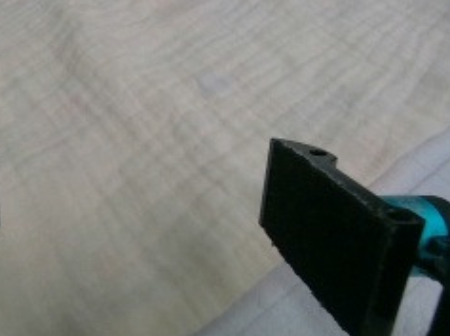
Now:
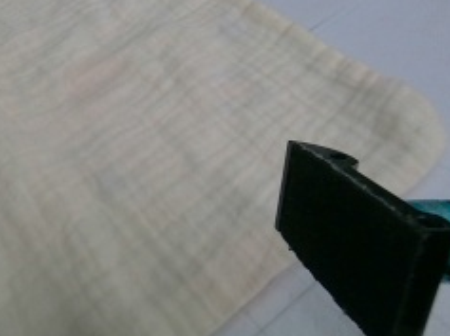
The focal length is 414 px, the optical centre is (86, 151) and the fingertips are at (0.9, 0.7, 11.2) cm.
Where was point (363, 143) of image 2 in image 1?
out of view
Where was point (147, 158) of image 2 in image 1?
[244, 62]
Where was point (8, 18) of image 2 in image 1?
out of view
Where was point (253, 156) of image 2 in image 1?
[355, 58]
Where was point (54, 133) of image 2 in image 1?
[144, 42]
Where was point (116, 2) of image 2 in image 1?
out of view
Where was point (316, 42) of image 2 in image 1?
out of view
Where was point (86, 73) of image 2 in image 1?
out of view
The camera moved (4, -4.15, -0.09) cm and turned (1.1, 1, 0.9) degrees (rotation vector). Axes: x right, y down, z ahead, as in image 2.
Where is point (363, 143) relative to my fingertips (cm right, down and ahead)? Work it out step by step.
Same point in image 1: out of view, so can't triangulate
Depth by eye ≈ 18.0 cm
Right of the camera ≈ 12.2 cm
Down from the camera ≈ -0.3 cm
From the fingertips = (right, down, depth) − fingertips = (12.2, -0.3, 18.0) − (0.9, 0.7, 11.2) = (11.3, -1.0, 6.8) cm
Would the fingertips close on that exact spot? no
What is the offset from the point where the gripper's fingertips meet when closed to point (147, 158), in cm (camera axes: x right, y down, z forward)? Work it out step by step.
Same point in image 1: (244, 62)
Lens distortion: small
Corrected for the turn = (244, 62) rotated by (-1.1, -1, -0.9) degrees = (234, 68)
Disparity in y = 68 − 158 = -90 px
Pixels from centre = 68 − 151 = -83 px
Depth = (focal length × move down − pixels from centre × move ahead) / disparity = (414 × (-4.15) − (-83) × (-0.09)) / (-90) = (-1718.1 − 7.47) / (-90) = -1725.57 / (-90) = 19.2 cm
Right of the camera = (x − centre x) × depth / focal length = (147 − 86) × 19.2 / 414 = 2.8 cm
Down from the camera = (y − centre y) × depth / focal length = (158 − 151) × 19.2 / 414 = 0.3 cm
From the fingertips = (right, down, depth) − fingertips = (2.8, 0.3, 19.2) − (0.9, 0.7, 11.2) = (1.9, -0.4, 8.0) cm
Would the fingertips close on that exact spot? no
